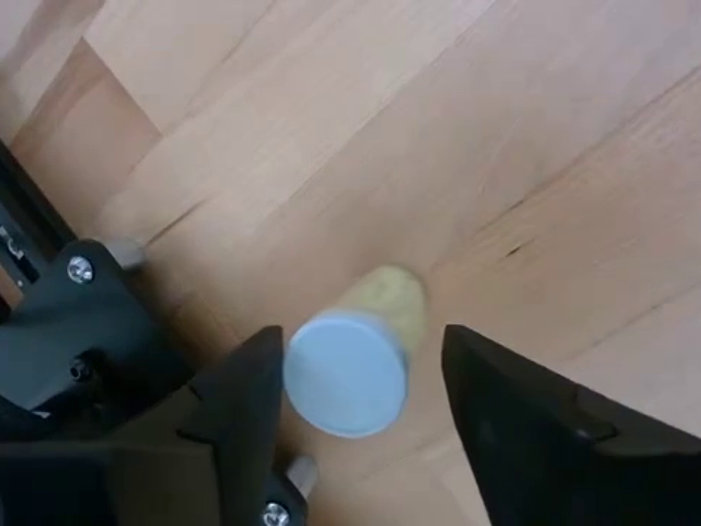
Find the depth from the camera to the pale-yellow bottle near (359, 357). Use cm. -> 9.1 cm or so.
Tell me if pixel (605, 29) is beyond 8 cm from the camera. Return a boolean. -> true
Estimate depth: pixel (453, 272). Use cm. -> Looks like 14.9 cm.
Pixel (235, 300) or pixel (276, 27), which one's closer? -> The closer one is pixel (276, 27).
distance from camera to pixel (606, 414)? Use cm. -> Roughly 6.8 cm.
